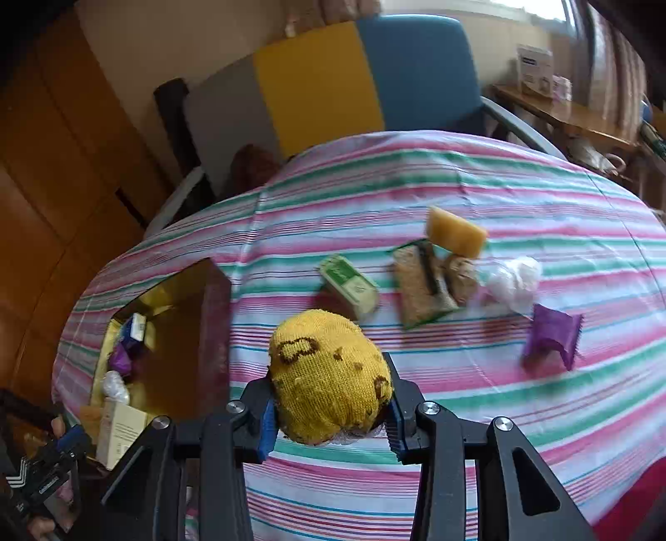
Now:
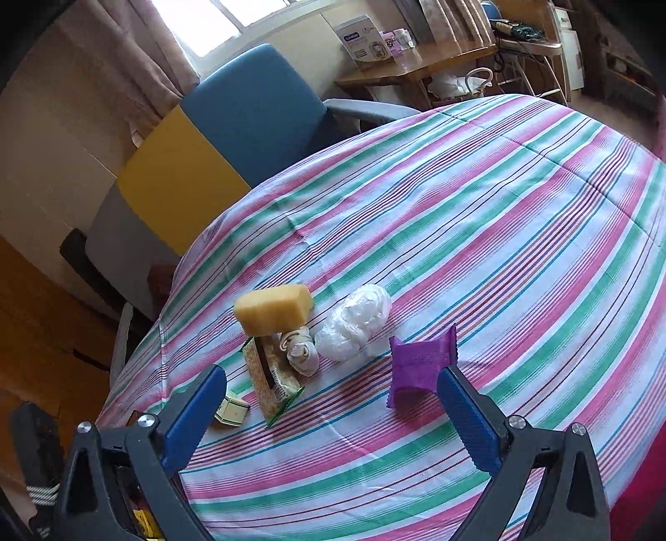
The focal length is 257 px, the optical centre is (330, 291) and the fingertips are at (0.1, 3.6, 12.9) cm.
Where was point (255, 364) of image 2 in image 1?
[412, 269]
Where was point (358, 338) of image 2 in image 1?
[518, 291]
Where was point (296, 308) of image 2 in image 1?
[480, 244]
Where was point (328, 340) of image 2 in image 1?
[504, 279]
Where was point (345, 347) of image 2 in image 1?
[512, 292]
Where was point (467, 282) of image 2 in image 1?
[581, 298]
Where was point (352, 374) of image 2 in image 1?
[495, 317]
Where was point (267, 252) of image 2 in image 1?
[429, 186]
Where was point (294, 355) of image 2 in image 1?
[468, 277]
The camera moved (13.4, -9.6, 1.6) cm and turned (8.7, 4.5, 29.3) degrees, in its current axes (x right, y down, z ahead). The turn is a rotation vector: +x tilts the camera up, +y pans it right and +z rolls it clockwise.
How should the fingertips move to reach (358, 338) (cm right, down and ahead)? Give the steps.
Match in image 1: (518, 291)
Lens distortion: too large to triangulate
Depth by eye ≈ 20.9 cm
Right of the camera ≈ 2.3 cm
Down from the camera ≈ 4.0 cm
Offset = (right, down, depth) - fingertips = (2.3, 4.0, 20.9) - (0.1, 3.6, 12.9) = (2.2, 0.4, 8.0) cm
Between the fingers? no
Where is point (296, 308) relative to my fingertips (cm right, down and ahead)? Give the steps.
Match in image 1: (480, 244)
Lens distortion: too large to triangulate
Depth by eye ≈ 23.4 cm
Right of the camera = (x - centre x) * depth / focal length = (296 - 330) * 23.4 / 257 = -3.1 cm
Down from the camera = (y - centre y) * depth / focal length = (308 - 291) * 23.4 / 257 = 1.5 cm
Offset = (right, down, depth) - fingertips = (-3.1, 1.5, 23.4) - (0.1, 3.6, 12.9) = (-3.2, -2.1, 10.5) cm
Between the fingers? no
